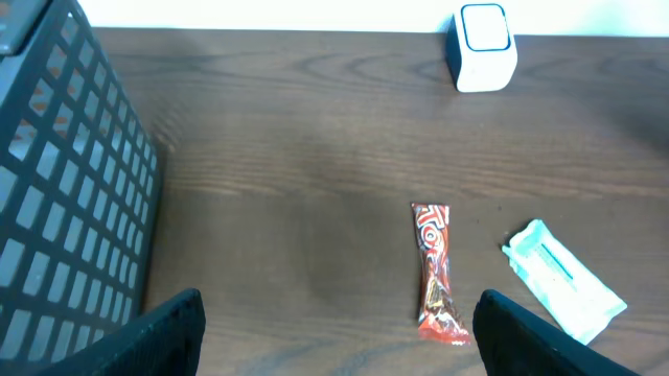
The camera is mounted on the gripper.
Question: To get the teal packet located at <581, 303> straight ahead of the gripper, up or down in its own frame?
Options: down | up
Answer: down

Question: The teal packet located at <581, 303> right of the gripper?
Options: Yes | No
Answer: Yes

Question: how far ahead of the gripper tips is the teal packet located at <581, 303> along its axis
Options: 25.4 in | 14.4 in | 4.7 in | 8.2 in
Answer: 8.2 in

